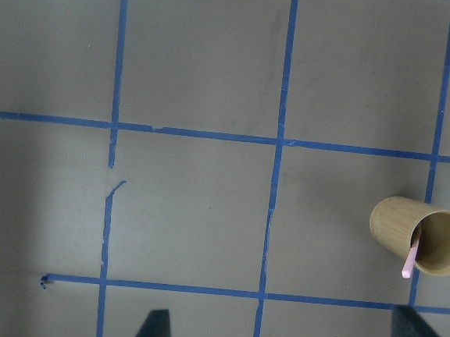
The fingertips would draw level with the pale pink chopstick after a forward move of 18.6 cm.
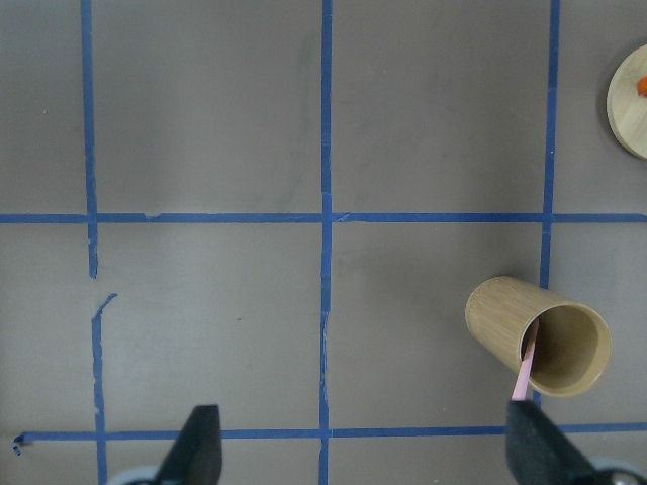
The fingertips would draw level with the tan wooden cylinder located at [573, 337] after a forward move of 26.5 cm.
